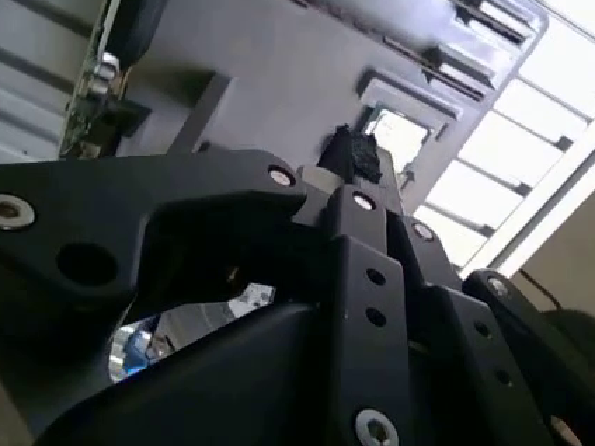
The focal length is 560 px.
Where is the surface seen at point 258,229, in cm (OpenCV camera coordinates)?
(-0.7, 0.1, 10.5)

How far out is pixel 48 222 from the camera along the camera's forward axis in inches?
2.89

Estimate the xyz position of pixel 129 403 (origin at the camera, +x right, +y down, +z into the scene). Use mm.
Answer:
(-18, 20, 63)

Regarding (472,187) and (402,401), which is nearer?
(402,401)

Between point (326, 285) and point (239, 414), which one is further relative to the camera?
point (326, 285)

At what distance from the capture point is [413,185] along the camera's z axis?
344mm

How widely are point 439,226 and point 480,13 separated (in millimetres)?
154

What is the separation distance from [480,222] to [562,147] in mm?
73

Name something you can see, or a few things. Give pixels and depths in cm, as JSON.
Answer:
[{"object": "tray", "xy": [315, 49], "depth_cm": 30.4}]

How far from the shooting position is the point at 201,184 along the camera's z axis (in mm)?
95

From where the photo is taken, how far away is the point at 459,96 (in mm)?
310

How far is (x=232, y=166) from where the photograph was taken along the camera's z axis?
104mm

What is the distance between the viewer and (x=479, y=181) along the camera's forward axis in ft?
1.165

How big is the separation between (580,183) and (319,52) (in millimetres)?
190

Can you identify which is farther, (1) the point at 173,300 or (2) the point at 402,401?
(1) the point at 173,300

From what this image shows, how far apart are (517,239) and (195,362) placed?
0.352 metres

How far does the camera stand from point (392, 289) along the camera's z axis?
91 mm

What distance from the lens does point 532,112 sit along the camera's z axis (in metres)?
0.324
